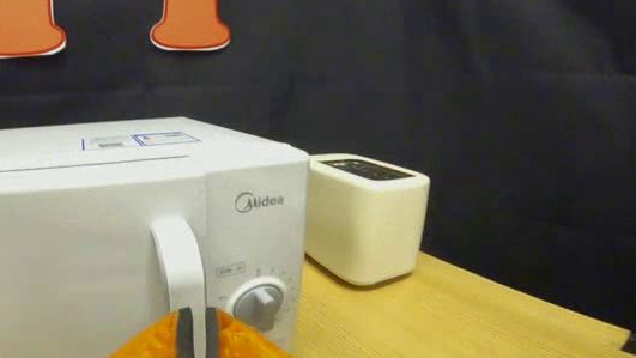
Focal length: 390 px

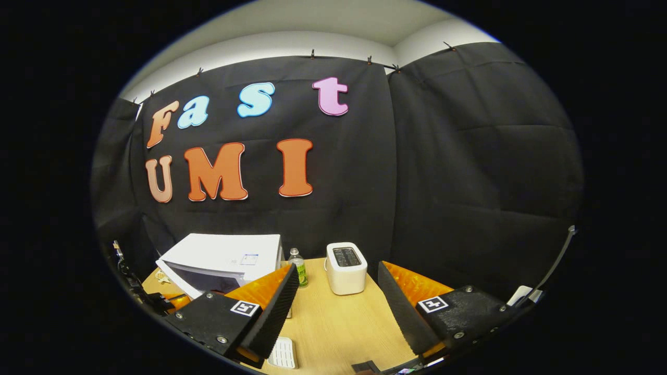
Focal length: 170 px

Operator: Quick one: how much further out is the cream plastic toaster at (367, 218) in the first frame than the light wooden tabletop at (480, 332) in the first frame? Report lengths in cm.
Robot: About 9.0 cm
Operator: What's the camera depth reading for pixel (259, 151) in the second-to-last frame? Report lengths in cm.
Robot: About 24.9 cm
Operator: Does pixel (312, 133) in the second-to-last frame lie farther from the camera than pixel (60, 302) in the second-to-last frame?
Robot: Yes
